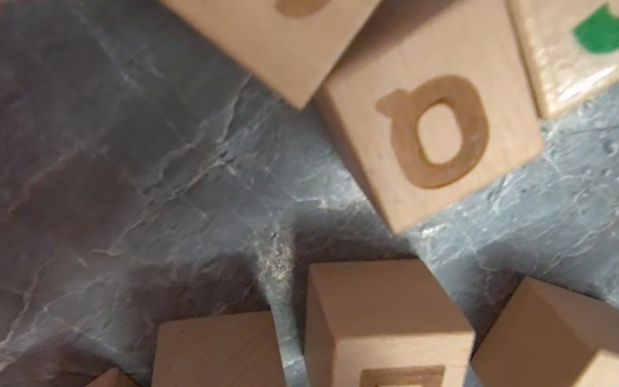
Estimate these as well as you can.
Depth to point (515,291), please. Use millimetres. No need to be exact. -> 138 mm.
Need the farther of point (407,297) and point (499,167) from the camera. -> Point (407,297).
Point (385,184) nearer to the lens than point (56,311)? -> Yes.
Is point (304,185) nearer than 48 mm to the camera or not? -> No.
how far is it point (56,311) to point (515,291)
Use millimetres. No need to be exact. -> 121 mm.
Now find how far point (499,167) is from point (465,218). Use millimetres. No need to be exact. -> 40 mm.
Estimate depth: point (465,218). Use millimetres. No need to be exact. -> 128 mm.
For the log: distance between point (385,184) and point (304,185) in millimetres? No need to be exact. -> 33 mm.
